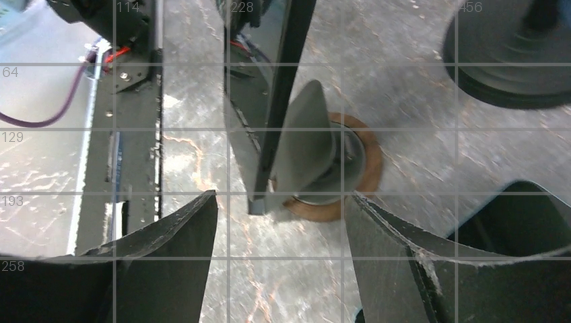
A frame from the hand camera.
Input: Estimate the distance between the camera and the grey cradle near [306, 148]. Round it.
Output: 19 centimetres.
